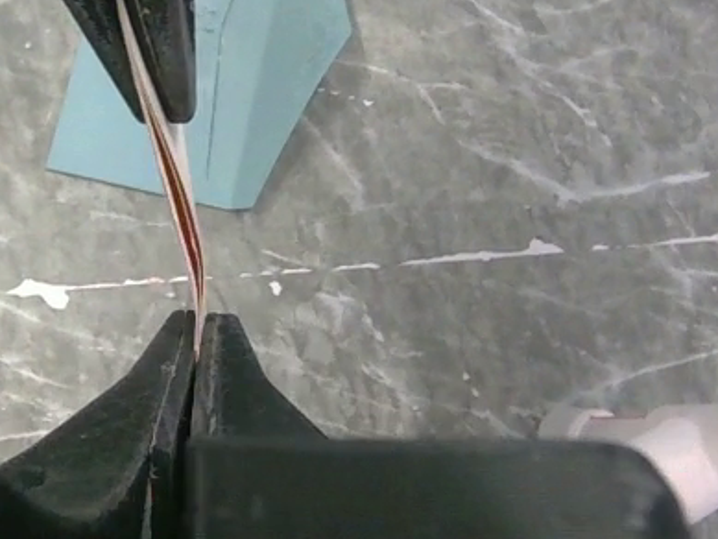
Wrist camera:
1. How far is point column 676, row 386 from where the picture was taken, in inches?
20.3
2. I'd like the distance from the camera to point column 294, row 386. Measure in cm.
46.2
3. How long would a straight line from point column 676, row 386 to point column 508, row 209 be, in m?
0.144
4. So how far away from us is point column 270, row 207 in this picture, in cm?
47.4
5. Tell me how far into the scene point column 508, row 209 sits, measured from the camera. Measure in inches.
20.0
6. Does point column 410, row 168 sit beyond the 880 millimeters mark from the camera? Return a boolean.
false
